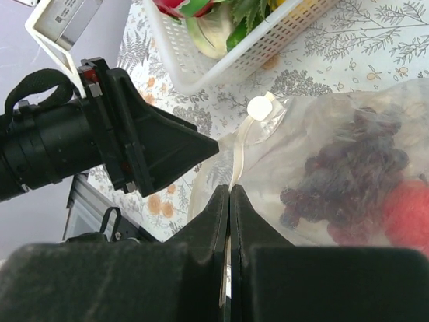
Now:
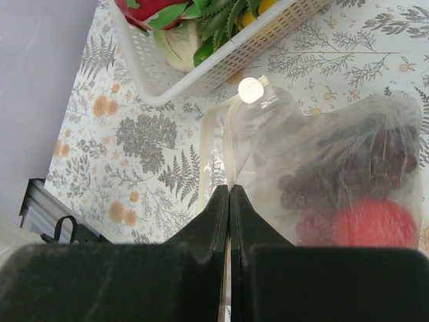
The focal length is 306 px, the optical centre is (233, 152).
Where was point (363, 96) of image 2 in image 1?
[412, 74]
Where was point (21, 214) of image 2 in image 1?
[68, 207]
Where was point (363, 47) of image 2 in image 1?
[411, 20]
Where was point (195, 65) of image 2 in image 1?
[228, 51]
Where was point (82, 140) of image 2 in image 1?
hidden
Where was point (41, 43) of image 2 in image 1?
[81, 43]
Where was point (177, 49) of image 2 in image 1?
[210, 36]
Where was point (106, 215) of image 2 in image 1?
[144, 207]
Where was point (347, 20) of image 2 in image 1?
out of view
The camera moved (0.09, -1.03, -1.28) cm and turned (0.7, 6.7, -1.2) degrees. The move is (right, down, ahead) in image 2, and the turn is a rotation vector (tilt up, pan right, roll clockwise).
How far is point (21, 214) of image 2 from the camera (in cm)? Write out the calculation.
In image 1: (68, 207)
Lens distortion: small
With the camera's turn undone = (68, 207) rotated by (-0.7, -6.7, 1.2) degrees = (17, 211)
Disparity in x = 17 - 21 = -4 px, too small to triangulate
Depth by eye ≈ 73.7 cm
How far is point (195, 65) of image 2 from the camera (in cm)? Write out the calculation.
In image 1: (228, 51)
Lens distortion: small
With the camera's turn undone = (228, 51) rotated by (-0.7, -6.7, 1.2) degrees = (194, 54)
Disparity in y = 54 - 65 = -11 px
Pixels from centre = 54 - 152 = -98 px
Depth = (focal length × move down - pixels from centre × move ahead) / disparity = (306 × (-1.03) - (-98) × (-1.28)) / (-11) = (-315.18 - 125.44) / (-11) = -440.62 / (-11) = 40.1 cm
